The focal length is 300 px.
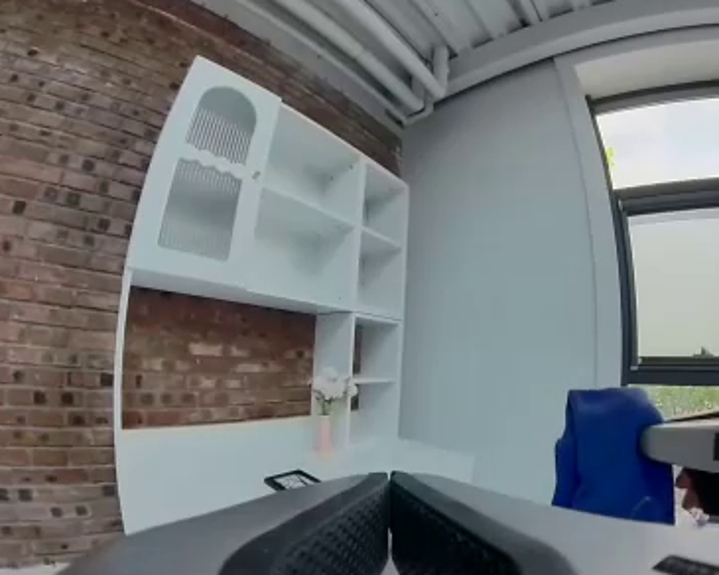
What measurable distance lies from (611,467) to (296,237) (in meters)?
1.208

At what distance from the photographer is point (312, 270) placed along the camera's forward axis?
4.127 feet

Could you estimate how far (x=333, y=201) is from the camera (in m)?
1.248

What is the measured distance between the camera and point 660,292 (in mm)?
1027

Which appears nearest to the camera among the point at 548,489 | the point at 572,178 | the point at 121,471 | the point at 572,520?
the point at 572,520

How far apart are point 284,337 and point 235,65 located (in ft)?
4.017

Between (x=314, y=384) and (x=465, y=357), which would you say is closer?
(x=314, y=384)

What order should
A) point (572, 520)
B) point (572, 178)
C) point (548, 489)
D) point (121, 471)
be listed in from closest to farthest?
point (572, 520), point (121, 471), point (548, 489), point (572, 178)

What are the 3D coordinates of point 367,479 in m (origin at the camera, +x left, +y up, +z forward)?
(-0.002, -0.068, 0.093)

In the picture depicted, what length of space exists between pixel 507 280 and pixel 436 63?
1348 mm

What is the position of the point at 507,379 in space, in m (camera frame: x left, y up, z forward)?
(-0.639, -0.390, 1.155)

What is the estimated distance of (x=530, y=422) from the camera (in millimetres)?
1043

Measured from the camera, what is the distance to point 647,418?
15.4 centimetres

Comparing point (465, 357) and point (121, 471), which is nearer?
point (121, 471)

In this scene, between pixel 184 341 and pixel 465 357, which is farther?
pixel 465 357

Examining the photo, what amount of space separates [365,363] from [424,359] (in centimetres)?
32.9

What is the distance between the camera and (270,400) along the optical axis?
1127mm

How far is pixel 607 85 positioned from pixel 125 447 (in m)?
2.669

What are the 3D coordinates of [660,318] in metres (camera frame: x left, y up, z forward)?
(-1.409, -0.103, 1.005)

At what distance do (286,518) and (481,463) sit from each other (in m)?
1.408

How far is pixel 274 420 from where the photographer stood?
1047 millimetres

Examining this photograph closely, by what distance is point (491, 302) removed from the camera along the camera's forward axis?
1.281 metres

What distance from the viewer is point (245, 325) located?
110.3cm
